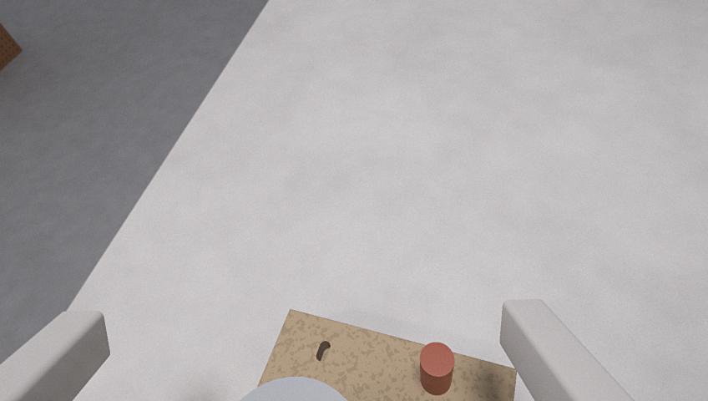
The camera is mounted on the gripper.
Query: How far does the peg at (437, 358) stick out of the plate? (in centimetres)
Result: 2.6 centimetres
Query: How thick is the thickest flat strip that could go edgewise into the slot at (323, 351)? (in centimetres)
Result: 0.5 centimetres
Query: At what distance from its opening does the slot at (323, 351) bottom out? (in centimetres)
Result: 1.0 centimetres
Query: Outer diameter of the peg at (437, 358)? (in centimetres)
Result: 1.3 centimetres
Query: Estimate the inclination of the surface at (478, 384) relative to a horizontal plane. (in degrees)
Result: 0°
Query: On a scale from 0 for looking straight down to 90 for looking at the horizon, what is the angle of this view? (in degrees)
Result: 38°
